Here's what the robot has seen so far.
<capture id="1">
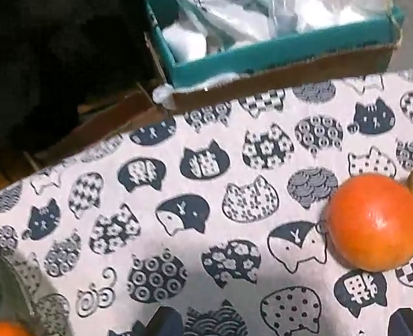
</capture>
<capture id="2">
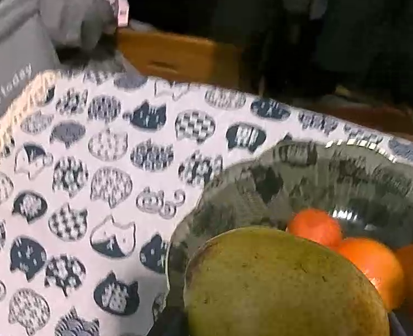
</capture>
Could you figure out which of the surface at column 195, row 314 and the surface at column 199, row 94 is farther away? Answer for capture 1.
surface at column 199, row 94
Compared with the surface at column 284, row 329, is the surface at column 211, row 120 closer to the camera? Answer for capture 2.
No
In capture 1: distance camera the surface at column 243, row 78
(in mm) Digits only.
421
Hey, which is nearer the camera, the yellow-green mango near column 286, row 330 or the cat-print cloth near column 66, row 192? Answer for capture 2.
yellow-green mango
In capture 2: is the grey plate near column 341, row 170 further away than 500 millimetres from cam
No
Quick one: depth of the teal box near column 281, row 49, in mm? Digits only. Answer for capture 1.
405
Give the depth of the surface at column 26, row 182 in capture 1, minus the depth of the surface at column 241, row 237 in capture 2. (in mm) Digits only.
193
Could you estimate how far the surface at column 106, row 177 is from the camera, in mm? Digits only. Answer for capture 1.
266
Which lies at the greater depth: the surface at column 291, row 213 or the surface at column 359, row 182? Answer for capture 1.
surface at column 291, row 213
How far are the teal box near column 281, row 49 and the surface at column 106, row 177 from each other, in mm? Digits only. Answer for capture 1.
269
